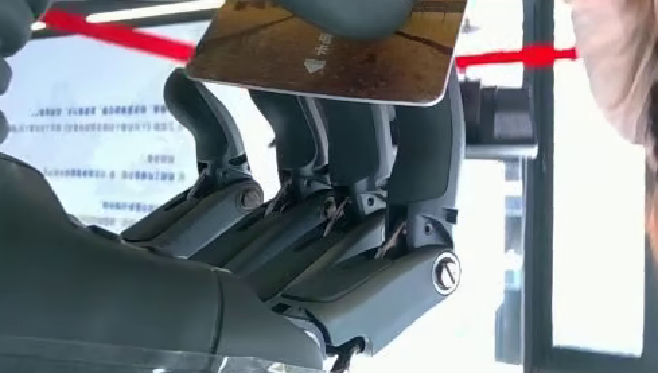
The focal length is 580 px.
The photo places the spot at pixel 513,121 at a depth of one hundred eight centimetres.
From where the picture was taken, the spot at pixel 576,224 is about three hundred twenty-two centimetres away.
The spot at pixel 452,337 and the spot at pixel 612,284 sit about ninety-nine centimetres from each other.
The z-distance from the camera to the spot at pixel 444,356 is three hundred fifty-three centimetres.
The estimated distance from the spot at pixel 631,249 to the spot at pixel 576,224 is thirty-three centimetres.
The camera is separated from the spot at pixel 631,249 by three hundred eight centimetres.
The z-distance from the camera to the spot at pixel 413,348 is three hundred sixty-three centimetres.
